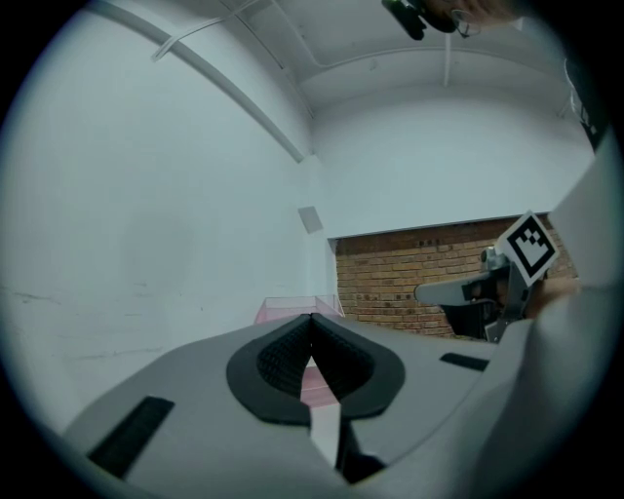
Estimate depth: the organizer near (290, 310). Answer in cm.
60.4 centimeters

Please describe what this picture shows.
A fisheye view shows a gripper with black fingertips in the foreground, a pink mesh object beyond it, a second device bearing a black-and-white square marker on the right, and white and brick walls behind.

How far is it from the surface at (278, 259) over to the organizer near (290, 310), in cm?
34.1 centimeters

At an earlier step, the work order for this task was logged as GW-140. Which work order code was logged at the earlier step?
The work order code logged was GW-140.

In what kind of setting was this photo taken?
The photo was taken indoors, in a room with white walls and a section of exposed brick.

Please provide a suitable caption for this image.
A gripper's wide-angle view of a pink mesh item in a room with white and brick walls.

